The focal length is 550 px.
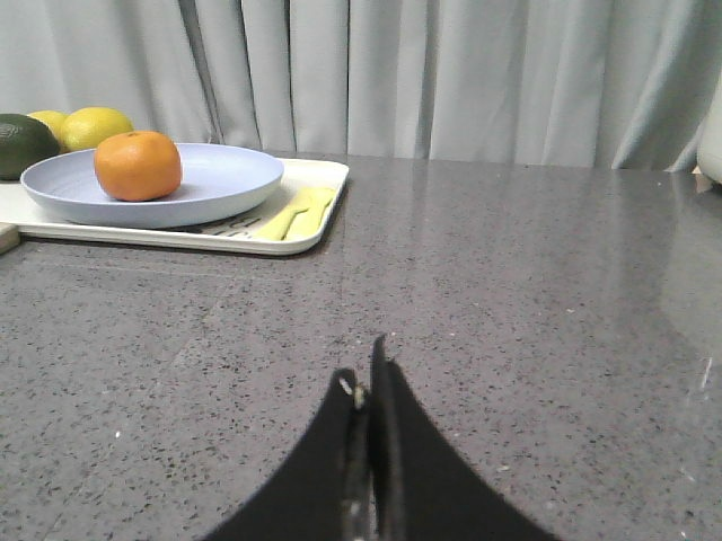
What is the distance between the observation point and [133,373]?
0.279 meters

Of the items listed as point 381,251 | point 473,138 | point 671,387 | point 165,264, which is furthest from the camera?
point 473,138

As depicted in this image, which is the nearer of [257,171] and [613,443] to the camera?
[613,443]

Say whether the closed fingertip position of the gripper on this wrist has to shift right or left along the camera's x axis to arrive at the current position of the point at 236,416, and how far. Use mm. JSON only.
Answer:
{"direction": "left", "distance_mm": 58}

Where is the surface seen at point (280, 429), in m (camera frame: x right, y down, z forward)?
(-0.034, 0.076, 0.244)

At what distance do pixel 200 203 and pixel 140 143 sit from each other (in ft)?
0.312

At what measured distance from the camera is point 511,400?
270mm

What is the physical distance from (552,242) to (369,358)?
244mm

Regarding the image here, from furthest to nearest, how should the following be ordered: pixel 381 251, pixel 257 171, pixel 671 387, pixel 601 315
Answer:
pixel 257 171 > pixel 381 251 > pixel 601 315 > pixel 671 387

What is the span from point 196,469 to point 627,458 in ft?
0.586

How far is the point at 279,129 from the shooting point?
2.506 ft

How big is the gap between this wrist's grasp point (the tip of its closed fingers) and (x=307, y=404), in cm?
15.2

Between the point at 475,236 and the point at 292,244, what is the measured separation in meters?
0.165

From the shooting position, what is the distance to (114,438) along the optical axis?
9.32 inches

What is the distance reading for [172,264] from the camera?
1.318 feet

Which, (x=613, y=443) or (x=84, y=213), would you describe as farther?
(x=84, y=213)

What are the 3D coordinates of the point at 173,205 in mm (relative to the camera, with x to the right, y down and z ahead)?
(-140, -39, 425)

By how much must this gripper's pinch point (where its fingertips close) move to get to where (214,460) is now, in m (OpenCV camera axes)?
(-0.061, 0.051, 0.111)

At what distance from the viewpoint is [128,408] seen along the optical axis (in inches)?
10.03

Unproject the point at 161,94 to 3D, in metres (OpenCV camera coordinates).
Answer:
(-0.265, -0.221, 0.757)

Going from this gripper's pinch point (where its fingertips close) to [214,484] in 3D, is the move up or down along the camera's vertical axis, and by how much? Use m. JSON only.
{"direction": "down", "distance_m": 0.056}

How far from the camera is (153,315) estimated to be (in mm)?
333

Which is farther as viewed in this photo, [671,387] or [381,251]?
[381,251]

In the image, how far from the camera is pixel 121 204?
0.415 metres

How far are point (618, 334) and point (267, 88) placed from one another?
1.844 ft

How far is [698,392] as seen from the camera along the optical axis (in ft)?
0.924

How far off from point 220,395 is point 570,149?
0.584 metres
